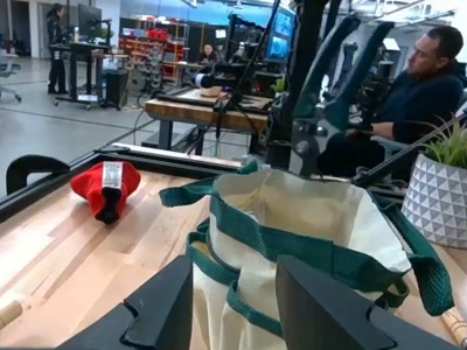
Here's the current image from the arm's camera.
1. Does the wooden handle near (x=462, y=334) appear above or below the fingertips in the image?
below
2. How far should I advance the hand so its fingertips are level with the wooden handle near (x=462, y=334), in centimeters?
21.7 cm
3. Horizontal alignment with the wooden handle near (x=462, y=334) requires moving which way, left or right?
right
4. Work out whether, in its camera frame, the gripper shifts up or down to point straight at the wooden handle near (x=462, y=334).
down
